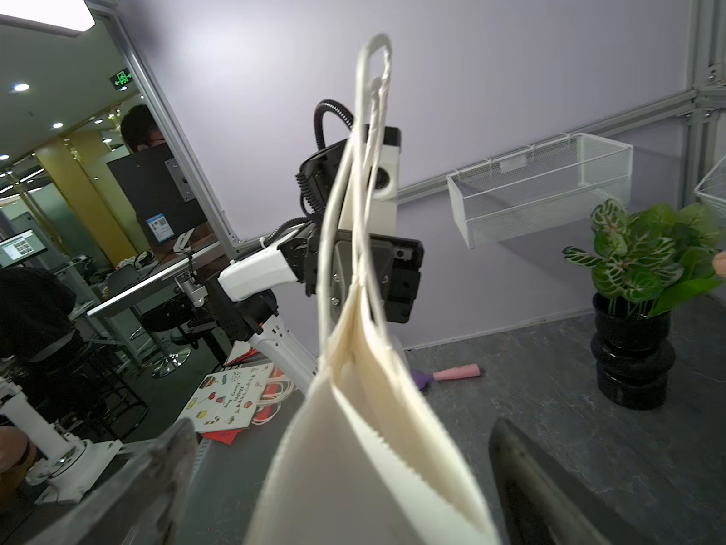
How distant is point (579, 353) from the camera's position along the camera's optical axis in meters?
0.682

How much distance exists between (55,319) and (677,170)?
3039mm

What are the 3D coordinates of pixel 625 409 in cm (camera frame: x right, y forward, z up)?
(44.5, 56.4, -21.8)

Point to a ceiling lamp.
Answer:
[20,12]

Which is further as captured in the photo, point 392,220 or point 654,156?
point 654,156

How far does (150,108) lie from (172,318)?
1.069 meters

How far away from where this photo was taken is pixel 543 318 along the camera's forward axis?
794mm

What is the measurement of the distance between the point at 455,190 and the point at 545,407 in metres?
0.419

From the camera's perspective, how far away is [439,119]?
64.7cm

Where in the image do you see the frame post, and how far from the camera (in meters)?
(179, 141), 0.679 meters

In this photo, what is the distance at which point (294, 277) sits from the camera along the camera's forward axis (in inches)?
14.99

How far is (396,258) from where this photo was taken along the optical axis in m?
0.252

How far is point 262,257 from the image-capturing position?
1.334 ft

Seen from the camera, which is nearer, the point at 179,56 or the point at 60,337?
the point at 179,56

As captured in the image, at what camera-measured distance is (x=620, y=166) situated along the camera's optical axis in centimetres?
53.1

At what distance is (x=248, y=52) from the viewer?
1.990ft

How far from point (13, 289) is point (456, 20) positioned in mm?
2710

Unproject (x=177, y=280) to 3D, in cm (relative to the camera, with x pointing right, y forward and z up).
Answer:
(-55.0, 85.8, -2.1)

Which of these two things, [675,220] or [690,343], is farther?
[690,343]
